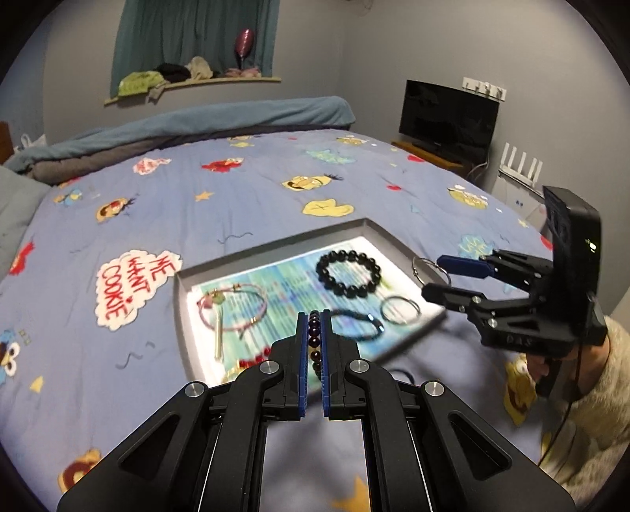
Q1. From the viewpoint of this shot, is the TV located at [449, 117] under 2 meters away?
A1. yes

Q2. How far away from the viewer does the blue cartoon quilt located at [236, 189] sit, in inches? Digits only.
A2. 20.2

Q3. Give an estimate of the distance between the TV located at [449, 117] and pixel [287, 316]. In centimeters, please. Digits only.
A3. 160.6

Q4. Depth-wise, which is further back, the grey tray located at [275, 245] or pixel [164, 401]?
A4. grey tray located at [275, 245]

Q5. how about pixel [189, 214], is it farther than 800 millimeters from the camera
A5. no

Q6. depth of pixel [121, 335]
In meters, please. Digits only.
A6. 0.208

